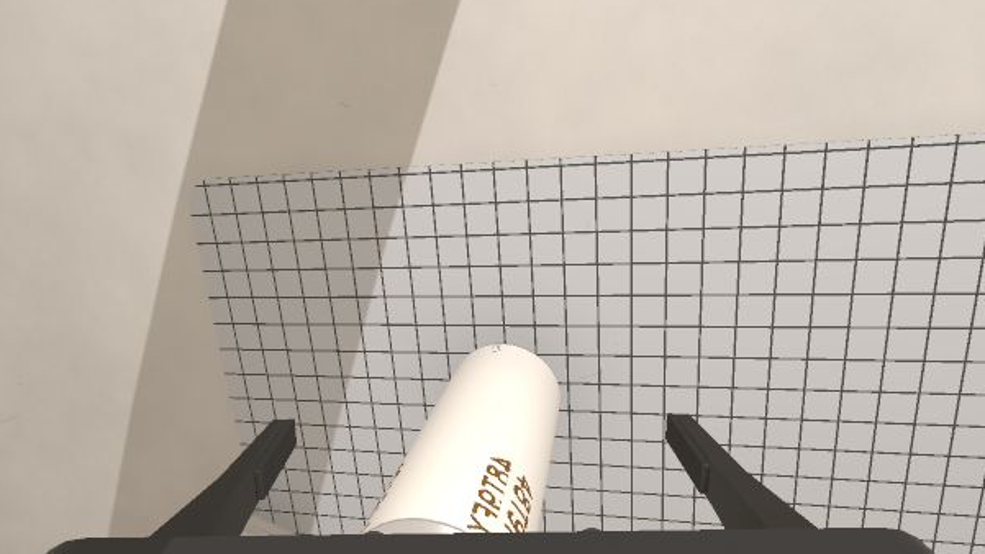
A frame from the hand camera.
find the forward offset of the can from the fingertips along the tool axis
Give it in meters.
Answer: 0.030
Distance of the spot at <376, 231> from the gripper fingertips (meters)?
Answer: 0.145
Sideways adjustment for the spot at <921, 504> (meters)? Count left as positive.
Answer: -0.196
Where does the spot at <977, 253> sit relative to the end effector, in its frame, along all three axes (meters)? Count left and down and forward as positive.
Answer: [-0.192, -0.033, 0.079]
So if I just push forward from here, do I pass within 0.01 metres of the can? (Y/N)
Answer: N
